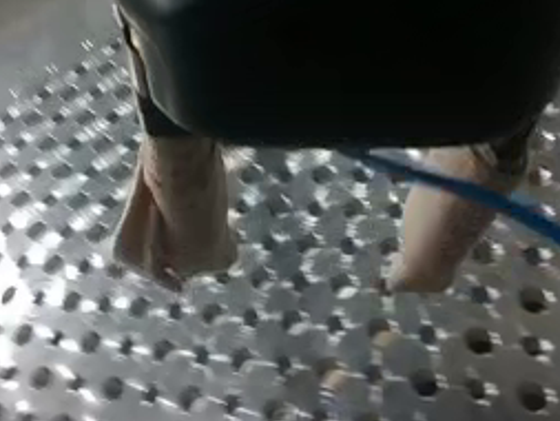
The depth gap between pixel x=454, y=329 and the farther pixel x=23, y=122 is 11 centimetres.
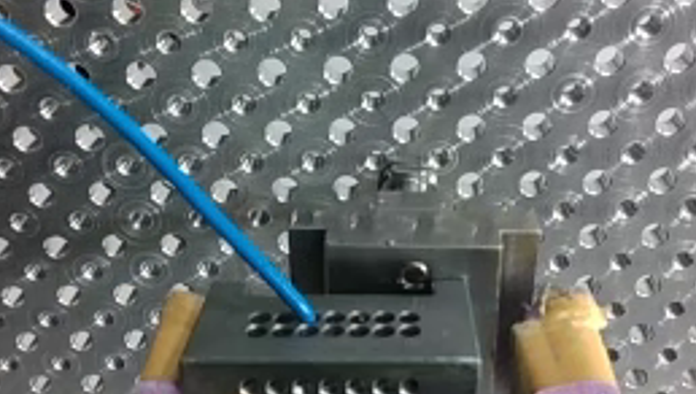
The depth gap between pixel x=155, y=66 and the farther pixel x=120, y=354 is 5 centimetres.
